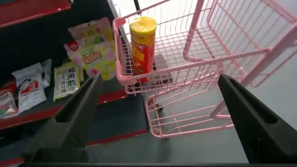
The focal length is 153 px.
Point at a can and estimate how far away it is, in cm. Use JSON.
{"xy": [142, 46], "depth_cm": 39.6}
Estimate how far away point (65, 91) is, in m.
0.677
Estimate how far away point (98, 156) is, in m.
1.012
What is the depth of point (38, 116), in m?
0.687
